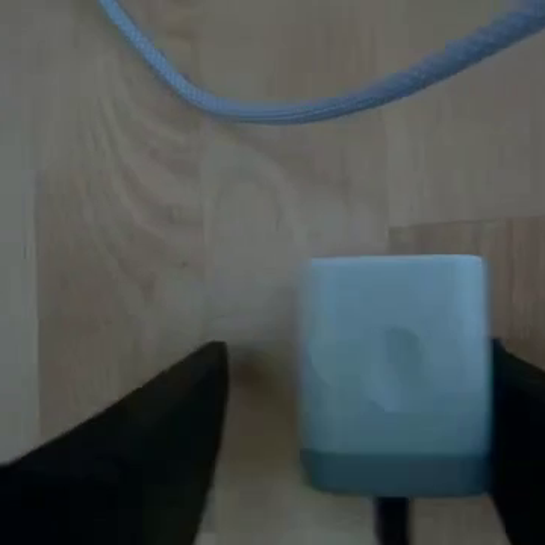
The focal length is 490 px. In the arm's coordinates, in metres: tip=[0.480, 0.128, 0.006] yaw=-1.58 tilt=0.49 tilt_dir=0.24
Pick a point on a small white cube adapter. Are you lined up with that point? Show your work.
Small white cube adapter: pixel (394, 371)
Going straight down, the gripper lands at: (339, 358)
Error right in the picture ≈ 0.010 m
Error up in the picture ≈ -0.001 m
Picture right, in the arm's axes = (cos(yaw), sin(yaw)) = (cos(-1.58), sin(-1.58)) = (-0.009, -1.000)
Picture up, in the arm's axes = (-sin(yaw), cos(yaw)) = (1.000, -0.009)
Move = error right * picture right + error up * picture up = 0.010 * (-0.009, -1.000) + (-0.001) * (1.000, -0.009) = (-0.001, -0.010) m
New position = tip + move = (0.480, 0.128) + (-0.001, -0.010) = (0.479, 0.118) m
Distance to move = sqrt((-0.001)^2 + (-0.010)^2) = 0.010 m
Lined up (within 0.02 m)? 0.010 < 0.02, so yes
